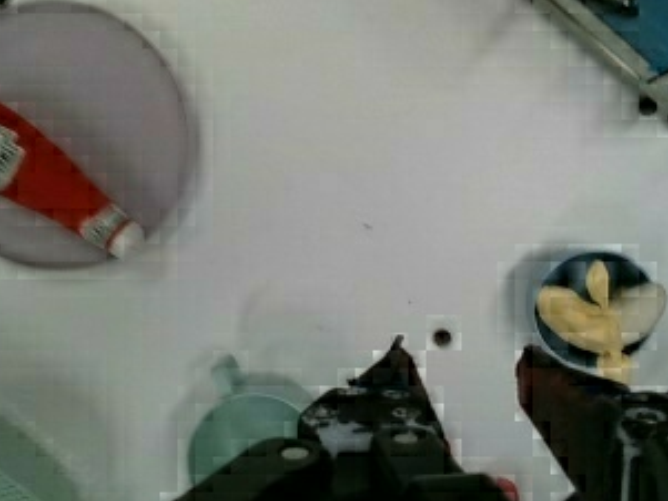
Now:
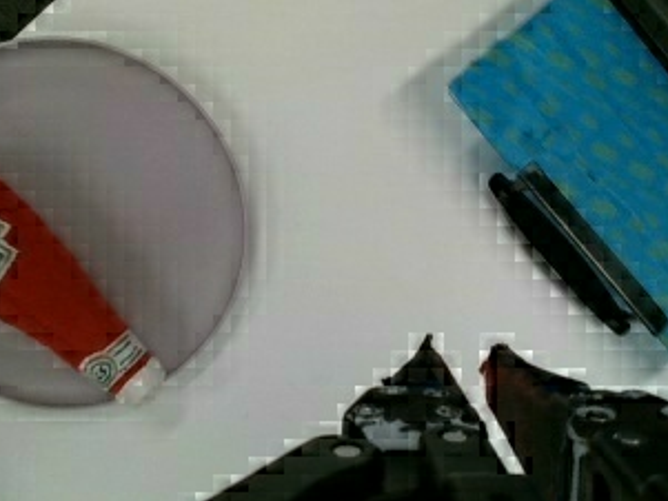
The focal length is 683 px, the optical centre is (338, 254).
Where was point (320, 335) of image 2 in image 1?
hidden
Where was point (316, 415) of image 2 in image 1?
out of view
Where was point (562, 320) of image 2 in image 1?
hidden
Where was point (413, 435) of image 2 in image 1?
on the gripper
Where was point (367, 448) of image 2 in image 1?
on the gripper
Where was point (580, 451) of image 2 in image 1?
on the gripper
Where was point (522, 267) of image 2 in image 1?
hidden
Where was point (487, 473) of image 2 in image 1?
on the gripper
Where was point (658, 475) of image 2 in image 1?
on the gripper
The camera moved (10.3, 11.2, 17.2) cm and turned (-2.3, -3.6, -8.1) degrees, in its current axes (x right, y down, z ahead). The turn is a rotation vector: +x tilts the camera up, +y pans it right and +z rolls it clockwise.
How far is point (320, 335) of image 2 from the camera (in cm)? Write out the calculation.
Match in image 1: hidden, so can't triangulate
Depth ≈ 48.6 cm
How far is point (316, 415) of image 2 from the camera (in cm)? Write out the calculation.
Match in image 1: out of view, so can't triangulate
Depth ≈ 48.5 cm
